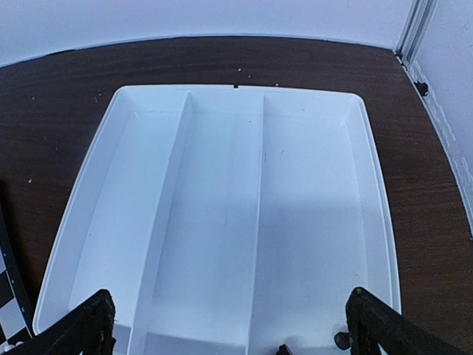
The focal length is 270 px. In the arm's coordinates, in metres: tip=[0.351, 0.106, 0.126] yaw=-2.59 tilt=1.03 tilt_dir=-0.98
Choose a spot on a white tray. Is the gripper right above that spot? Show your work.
White tray: pixel (227, 214)
Spot straight below the gripper: (240, 321)
Gap right in the image ≈ -0.009 m
Gap up in the image ≈ 0.092 m
Image right, in the arm's axes = (cos(yaw), sin(yaw)) = (cos(-2.59), sin(-2.59)) = (-0.852, -0.524)
Image up, in the arm's axes = (-sin(yaw), cos(yaw)) = (0.524, -0.852)
Move = gap right × image right + gap up × image up = -0.009 × (-0.852, -0.524) + 0.092 × (0.524, -0.852) = (0.056, -0.074) m
Goal = tip + move = (0.351, 0.106) + (0.056, -0.074) = (0.407, 0.032) m
Distance to move = √(0.056² + (-0.074)²) = 0.093 m
Lined up (within 0.02 m)? 0.093 ≥ 0.02, so no
